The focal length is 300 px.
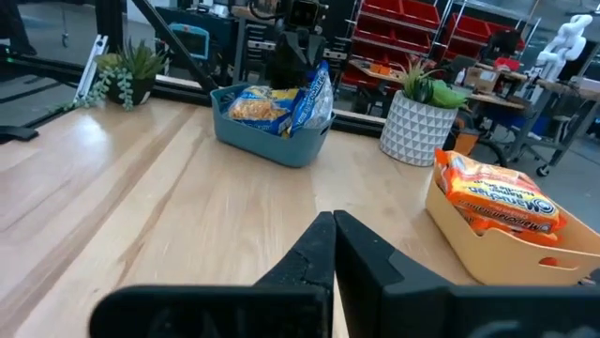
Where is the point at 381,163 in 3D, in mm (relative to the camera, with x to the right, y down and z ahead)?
(156, -14, 594)

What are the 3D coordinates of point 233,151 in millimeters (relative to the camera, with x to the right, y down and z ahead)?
(-112, -32, 505)

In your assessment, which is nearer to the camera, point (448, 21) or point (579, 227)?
point (579, 227)

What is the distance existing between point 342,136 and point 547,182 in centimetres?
349.0

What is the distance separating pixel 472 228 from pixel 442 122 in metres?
0.289

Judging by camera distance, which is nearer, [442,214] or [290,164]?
[442,214]

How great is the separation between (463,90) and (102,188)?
3412 millimetres

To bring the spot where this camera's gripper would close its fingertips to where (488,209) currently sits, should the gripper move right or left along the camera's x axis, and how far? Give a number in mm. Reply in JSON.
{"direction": "right", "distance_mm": 204}

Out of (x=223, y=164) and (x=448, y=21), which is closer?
(x=223, y=164)

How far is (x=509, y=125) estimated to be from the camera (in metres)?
3.304

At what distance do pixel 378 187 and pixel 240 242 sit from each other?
10.55 inches

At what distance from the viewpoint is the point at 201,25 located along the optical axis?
7.752 ft

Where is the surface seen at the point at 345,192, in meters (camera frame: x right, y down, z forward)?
(0.068, 0.032, 0.467)

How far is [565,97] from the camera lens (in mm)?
3052

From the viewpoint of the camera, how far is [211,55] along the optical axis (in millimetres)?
2523

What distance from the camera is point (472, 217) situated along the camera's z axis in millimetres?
356

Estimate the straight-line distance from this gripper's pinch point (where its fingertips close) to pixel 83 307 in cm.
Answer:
22.7

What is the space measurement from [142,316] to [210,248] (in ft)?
0.944

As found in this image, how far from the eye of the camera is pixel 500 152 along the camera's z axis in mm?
2950

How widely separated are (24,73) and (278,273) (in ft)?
2.719

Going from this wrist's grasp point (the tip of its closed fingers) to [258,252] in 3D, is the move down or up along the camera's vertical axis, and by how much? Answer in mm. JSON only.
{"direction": "down", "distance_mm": 66}

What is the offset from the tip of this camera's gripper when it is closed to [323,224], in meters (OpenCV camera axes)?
(-0.004, -0.002, -0.017)

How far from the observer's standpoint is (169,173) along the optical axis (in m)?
0.408

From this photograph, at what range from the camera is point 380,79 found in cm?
312.7

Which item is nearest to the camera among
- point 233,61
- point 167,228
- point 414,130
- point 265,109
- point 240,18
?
point 167,228

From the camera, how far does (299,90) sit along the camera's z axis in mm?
488

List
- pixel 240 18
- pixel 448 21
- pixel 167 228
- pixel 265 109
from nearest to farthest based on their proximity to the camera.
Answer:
pixel 167 228 < pixel 265 109 < pixel 240 18 < pixel 448 21
